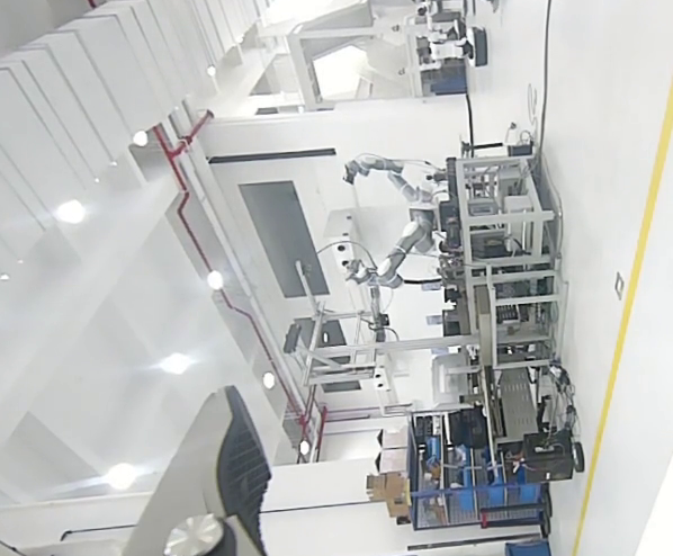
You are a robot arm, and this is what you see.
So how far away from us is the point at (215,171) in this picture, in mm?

6152 millimetres

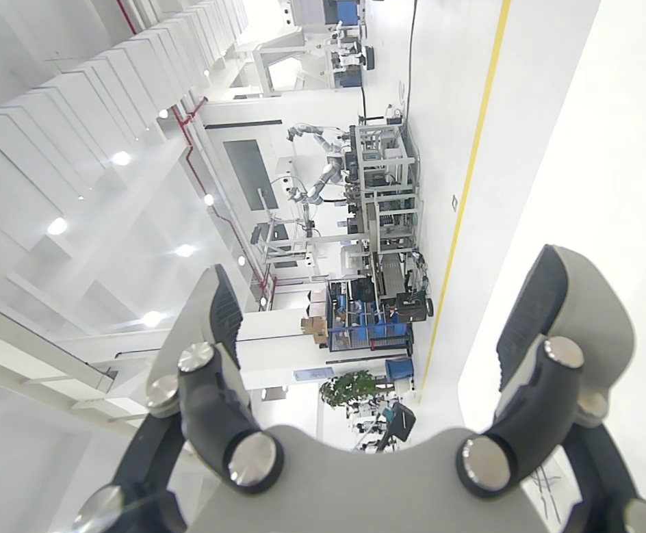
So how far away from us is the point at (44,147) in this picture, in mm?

3148 millimetres

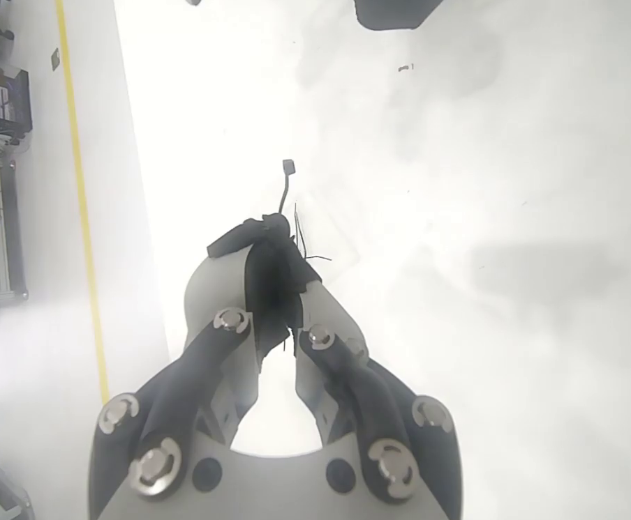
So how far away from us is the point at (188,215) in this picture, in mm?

407 millimetres

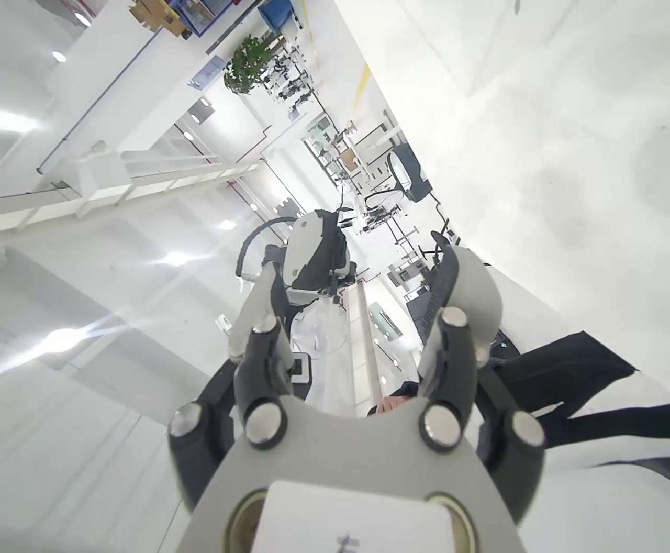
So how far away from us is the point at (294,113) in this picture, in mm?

5854 millimetres

